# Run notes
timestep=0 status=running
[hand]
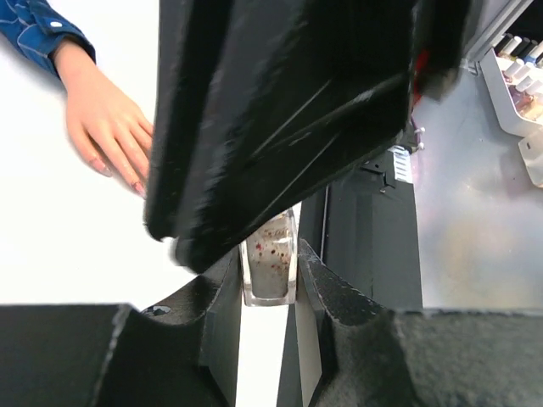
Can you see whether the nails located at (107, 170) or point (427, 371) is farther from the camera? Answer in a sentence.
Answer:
The nails located at (107, 170) are the more distant one.
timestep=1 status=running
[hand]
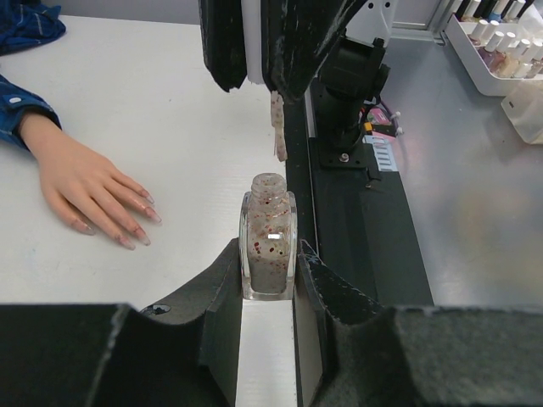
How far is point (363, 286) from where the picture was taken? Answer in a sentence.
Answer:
It's about 396mm away.
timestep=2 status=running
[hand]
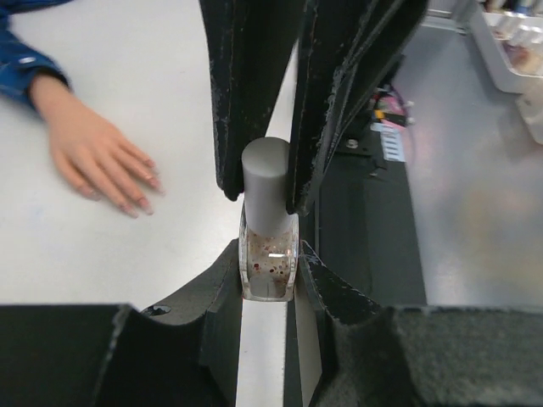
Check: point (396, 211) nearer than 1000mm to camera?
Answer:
yep
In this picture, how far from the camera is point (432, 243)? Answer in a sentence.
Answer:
Point (432, 243) sits about 432mm away.
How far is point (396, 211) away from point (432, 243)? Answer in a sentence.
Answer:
They're about 61mm apart.
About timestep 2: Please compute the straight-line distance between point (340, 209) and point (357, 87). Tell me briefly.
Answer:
About 345mm.
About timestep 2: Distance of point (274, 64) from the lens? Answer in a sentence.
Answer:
I'd say 94mm.
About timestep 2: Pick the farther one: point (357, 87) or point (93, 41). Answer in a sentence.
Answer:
The farther one is point (93, 41).
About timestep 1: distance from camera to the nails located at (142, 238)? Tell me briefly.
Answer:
395mm.
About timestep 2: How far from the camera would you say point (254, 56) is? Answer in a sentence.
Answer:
I'd say 82mm.
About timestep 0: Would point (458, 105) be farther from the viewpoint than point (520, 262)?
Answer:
yep
